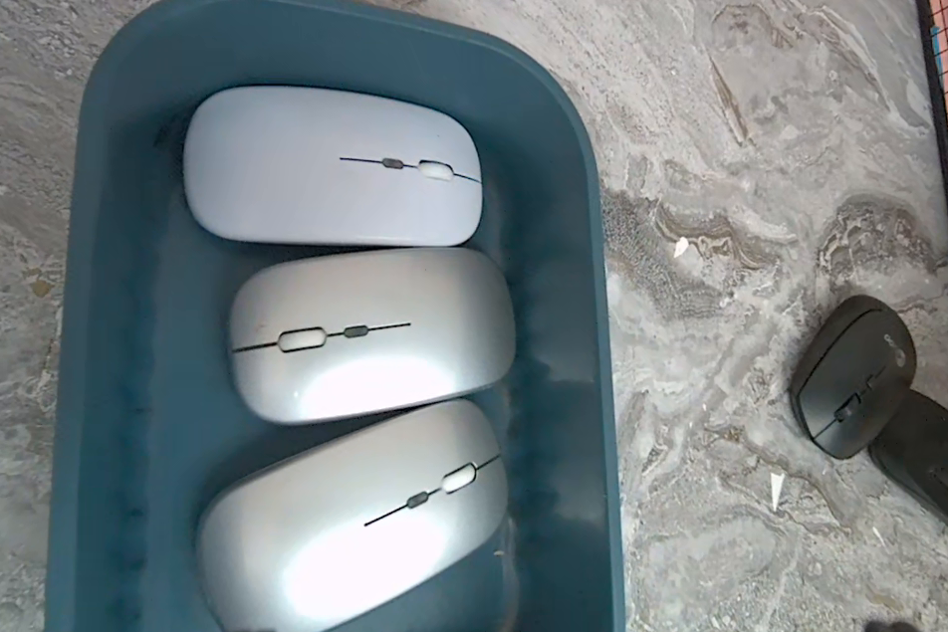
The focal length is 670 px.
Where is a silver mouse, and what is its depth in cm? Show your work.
Pixel: (370, 512)
Opposite edges: (320, 446), (387, 600)
Size in the image = sqrt((387 - 320)**2 + (600 - 446)**2) = 168 px
True size ~ 5.7 cm
Distance from the camera = focal length * true size / size in the image = 670 * 5.7 / 168 = 22.7 cm
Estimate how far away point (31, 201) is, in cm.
22.8
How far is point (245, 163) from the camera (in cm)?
24.1
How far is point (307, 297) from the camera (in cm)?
24.2
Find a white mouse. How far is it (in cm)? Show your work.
Pixel: (304, 163)
Opposite edges: (183, 163), (480, 168)
Size in the image = sqrt((480 - 183)**2 + (168 - 163)**2) = 297 px
True size ~ 10.9 cm
Distance from the camera = focal length * true size / size in the image = 670 * 10.9 / 297 = 24.6 cm
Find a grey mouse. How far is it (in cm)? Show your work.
Pixel: (855, 370)
Opposite edges: (808, 435), (897, 315)
Size in the image = sqrt((897 - 808)**2 + (435 - 315)**2) = 149 px
True size ~ 8.5 cm
Distance from the camera = focal length * true size / size in the image = 670 * 8.5 / 149 = 38.2 cm
